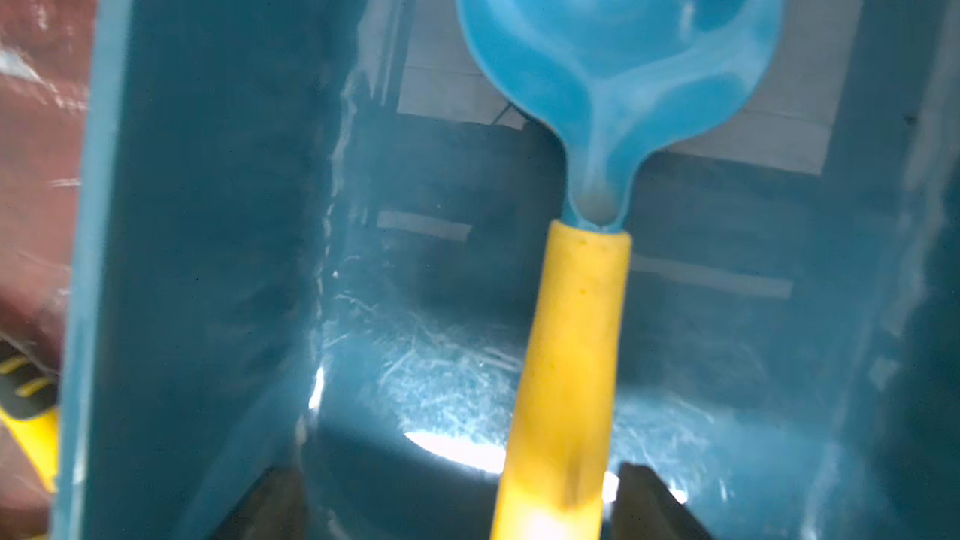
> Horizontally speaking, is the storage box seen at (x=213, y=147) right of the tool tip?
No
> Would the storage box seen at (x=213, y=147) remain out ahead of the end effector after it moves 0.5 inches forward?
Yes
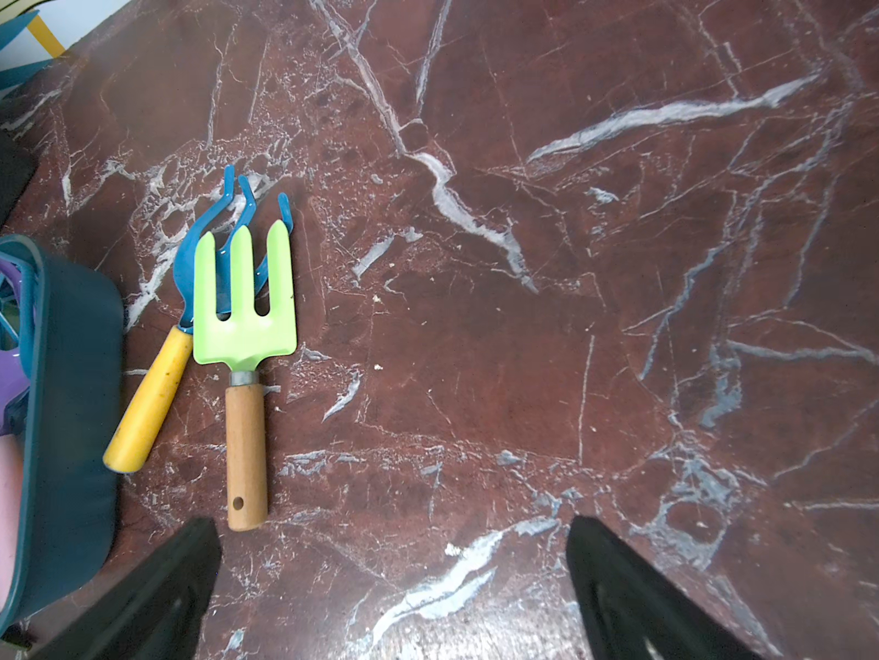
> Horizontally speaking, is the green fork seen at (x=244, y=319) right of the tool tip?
No
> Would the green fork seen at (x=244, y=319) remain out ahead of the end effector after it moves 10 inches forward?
No
